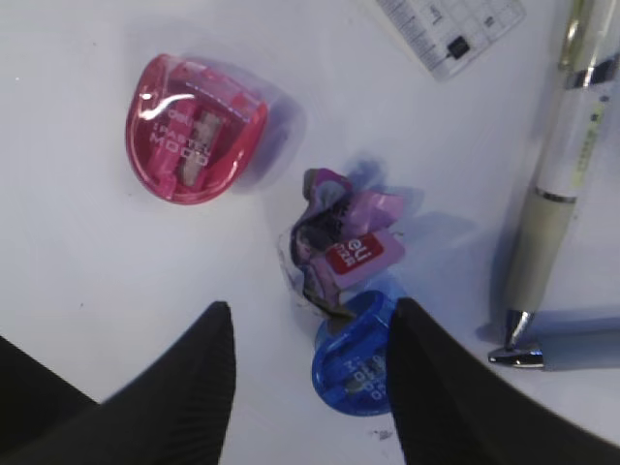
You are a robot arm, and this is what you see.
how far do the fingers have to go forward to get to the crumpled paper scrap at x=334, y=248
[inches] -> Roughly 0.8 inches
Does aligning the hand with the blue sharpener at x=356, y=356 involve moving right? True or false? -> True
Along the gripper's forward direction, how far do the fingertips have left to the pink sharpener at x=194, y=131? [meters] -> Roughly 0.036 meters
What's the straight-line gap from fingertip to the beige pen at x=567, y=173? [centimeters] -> Roughly 8.6 centimeters
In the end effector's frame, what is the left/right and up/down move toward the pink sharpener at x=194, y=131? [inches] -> 1.3 inches left and 1.5 inches up
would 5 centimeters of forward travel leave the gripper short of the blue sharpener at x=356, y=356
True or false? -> False
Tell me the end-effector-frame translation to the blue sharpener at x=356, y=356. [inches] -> 0.7 inches right, 1.3 inches down and 0.9 inches forward
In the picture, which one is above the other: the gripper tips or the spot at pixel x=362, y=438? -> The gripper tips
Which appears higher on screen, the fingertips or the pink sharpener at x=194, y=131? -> The pink sharpener at x=194, y=131
